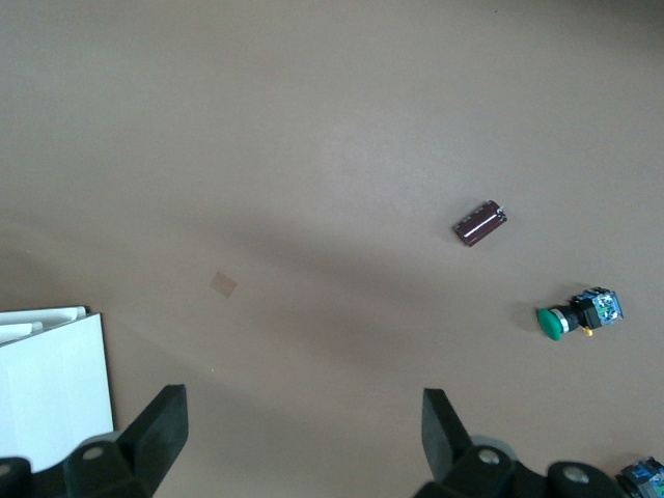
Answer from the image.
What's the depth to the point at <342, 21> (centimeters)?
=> about 45.8cm
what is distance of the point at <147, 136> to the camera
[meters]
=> about 0.499m
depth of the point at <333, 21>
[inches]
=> about 18.1in
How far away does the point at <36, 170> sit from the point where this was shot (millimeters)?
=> about 520mm
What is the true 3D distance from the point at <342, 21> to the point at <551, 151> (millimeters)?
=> about 280mm
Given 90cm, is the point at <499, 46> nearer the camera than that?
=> yep
